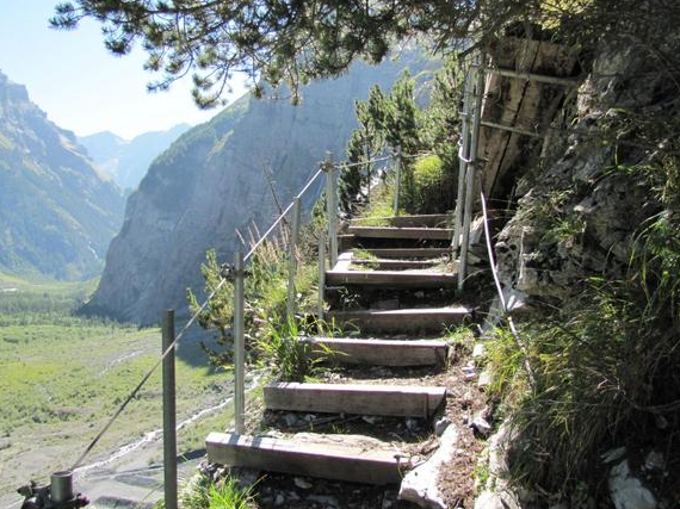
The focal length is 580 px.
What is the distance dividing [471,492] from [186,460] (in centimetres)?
203

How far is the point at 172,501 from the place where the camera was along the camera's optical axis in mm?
2642

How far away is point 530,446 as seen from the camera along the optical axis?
2549mm

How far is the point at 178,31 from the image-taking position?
4.46 metres

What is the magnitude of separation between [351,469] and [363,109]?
11334 millimetres

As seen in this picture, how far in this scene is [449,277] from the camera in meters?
5.70

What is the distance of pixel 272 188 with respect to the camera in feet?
25.7

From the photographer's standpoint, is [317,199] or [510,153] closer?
[510,153]

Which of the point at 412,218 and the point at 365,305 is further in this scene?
the point at 412,218

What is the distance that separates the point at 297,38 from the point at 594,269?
283 centimetres

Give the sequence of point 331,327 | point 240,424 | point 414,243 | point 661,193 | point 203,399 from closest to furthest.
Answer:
point 661,193, point 240,424, point 331,327, point 414,243, point 203,399

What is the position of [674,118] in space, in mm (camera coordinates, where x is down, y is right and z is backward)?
(-576, 1416, -2489)

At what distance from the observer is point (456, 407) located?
12.4ft

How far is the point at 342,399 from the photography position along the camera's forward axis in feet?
13.5

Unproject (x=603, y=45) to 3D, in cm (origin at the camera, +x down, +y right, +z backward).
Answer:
(-113, 142, -317)

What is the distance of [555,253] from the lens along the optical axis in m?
3.35

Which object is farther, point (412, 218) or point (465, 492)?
point (412, 218)

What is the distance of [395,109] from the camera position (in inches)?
491

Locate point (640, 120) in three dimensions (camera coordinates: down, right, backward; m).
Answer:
(-0.58, 1.30, -2.55)

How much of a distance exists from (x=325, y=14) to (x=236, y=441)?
290 centimetres

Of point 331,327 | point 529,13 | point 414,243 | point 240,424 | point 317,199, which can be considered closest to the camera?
point 529,13

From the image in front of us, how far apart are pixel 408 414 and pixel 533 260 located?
4.42 feet

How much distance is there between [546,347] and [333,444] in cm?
152
